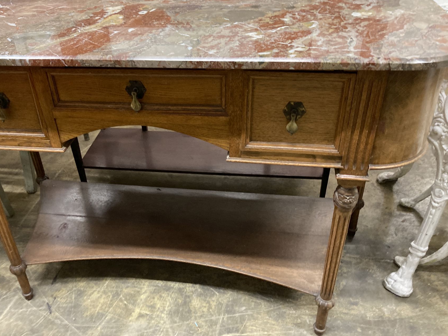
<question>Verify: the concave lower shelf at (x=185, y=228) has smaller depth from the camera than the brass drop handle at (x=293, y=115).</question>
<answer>No</answer>
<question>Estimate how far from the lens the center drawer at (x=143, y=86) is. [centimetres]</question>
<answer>I'd say 136.6 centimetres.</answer>
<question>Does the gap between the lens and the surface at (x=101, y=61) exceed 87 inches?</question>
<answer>No</answer>
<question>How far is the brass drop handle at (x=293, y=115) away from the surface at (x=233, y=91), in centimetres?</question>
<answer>That's roughly 16.0 centimetres.</answer>
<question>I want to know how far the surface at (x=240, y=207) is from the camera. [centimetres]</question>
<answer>Its depth is about 199.0 centimetres.</answer>
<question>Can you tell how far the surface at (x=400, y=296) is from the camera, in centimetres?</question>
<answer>Around 182.3 centimetres.</answer>
